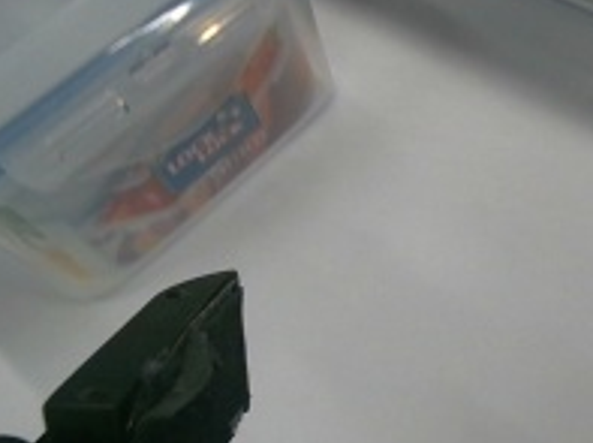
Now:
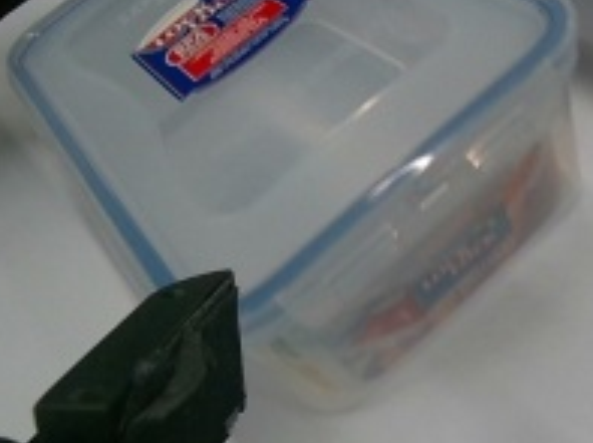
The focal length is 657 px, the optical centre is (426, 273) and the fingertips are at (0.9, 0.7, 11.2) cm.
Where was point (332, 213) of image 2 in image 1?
[54, 81]
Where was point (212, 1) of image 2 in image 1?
out of view
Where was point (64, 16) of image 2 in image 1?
out of view
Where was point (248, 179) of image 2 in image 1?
out of view
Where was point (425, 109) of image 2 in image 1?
out of view
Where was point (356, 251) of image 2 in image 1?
[79, 116]
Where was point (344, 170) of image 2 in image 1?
[69, 43]
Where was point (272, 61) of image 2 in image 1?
out of view
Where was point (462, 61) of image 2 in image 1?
out of view
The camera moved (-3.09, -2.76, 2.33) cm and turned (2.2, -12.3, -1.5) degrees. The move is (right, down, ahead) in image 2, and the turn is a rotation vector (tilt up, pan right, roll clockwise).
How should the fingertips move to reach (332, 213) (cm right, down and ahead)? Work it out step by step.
In image 1: (54, 81)
Lens distortion: small
Without the rotation = (54, 81) rotated by (-2.2, 12.3, 1.5) degrees = (229, 117)
Disparity in x = 229 − 332 = -103 px
Pixels from centre = 229 − 426 = -197 px
Depth = (focal length × move right − pixels from centre × move ahead) ÷ disparity = (657 × (-3.09) − (-197) × 2.33) ÷ (-103) = (-2030.13 − (-459.01)) ÷ (-103) = -1571.12 ÷ (-103) = 15.3 cm
Right of the camera = (x − centre x) × depth ÷ focal length = (332 − 426) × 15.3 ÷ 657 = -2.2 cm
Down from the camera = (y − centre y) × depth ÷ focal length = (213 − 273) × 15.3 ÷ 657 = -1.4 cm
Offset = (right, down, depth) − fingertips = (-2.2, -1.4, 15.3) − (0.9, 0.7, 11.2) = (-3.1, -2.1, 4.1) cm
Between the fingers? no
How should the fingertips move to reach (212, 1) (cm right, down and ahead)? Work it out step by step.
In image 1: out of view, so can't triangulate
Depth ≈ 21.1 cm
Right of the camera = (x − centre x) × depth ÷ focal length = (212 − 426) × 21.1 ÷ 657 = -6.9 cm
Down from the camera = (y − centre y) × depth ÷ focal length = (1 − 273) × 21.1 ÷ 657 = -8.7 cm
Offset = (right, down, depth) − fingertips = (-6.9, -8.7, 21.1) − (0.9, 0.7, 11.2) = (-7.8, -9.4, 9.9) cm
Between the fingers? no
